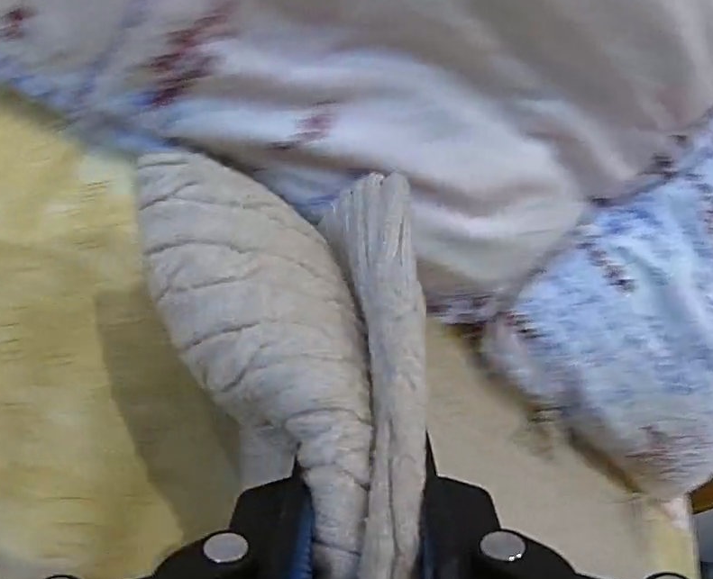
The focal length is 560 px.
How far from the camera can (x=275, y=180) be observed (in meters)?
0.234

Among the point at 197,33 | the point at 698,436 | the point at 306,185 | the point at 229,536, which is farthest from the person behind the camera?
the point at 698,436

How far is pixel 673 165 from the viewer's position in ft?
0.974

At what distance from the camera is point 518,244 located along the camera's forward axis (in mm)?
275

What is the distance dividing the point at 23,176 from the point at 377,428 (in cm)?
16.1

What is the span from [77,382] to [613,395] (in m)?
0.324

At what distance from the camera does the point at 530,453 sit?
0.336 meters

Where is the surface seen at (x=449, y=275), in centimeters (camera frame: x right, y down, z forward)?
(4.6, -0.7, 27.2)

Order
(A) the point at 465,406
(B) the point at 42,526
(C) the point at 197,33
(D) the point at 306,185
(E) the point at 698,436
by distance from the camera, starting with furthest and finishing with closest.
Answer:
(E) the point at 698,436 > (A) the point at 465,406 > (D) the point at 306,185 > (C) the point at 197,33 > (B) the point at 42,526

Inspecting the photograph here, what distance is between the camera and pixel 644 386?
0.344 m

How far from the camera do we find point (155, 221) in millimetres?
125

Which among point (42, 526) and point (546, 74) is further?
point (546, 74)

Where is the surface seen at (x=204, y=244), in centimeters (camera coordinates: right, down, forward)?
(-3.4, -1.0, 12.1)

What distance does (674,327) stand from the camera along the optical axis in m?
0.324

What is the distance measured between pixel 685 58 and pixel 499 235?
131 mm

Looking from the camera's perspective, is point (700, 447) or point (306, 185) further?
point (700, 447)

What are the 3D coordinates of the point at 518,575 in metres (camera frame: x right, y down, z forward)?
(0.023, 0.041, 0.069)

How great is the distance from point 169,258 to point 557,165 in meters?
0.212

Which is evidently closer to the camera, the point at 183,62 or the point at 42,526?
the point at 42,526

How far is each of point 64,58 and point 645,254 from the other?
0.320m

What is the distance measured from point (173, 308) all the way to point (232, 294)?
15 millimetres

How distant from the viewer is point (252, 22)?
0.173m

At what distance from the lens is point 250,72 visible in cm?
18.6
